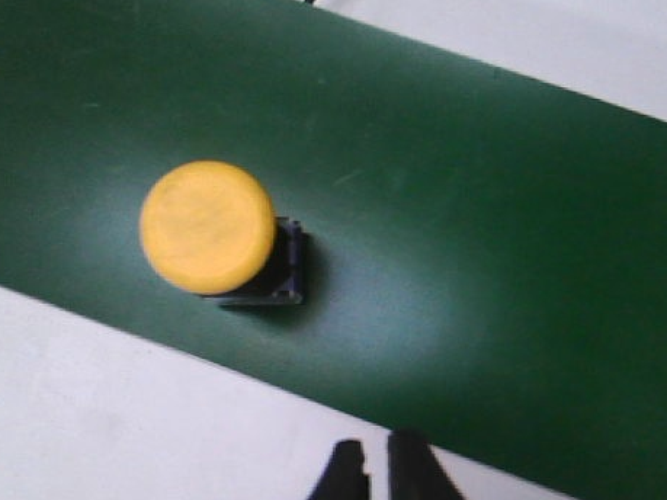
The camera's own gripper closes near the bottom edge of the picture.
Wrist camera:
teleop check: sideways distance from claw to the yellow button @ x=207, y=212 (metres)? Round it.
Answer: 0.05 m left
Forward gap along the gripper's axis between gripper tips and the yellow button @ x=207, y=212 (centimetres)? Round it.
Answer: roughly 8 cm
